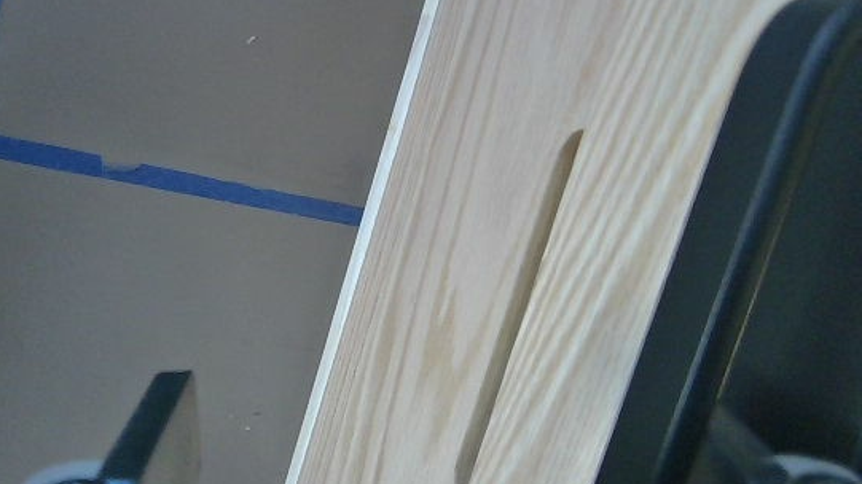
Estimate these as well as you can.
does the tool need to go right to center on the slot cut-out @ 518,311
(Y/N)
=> Y
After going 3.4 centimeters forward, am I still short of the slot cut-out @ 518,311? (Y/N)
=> Y
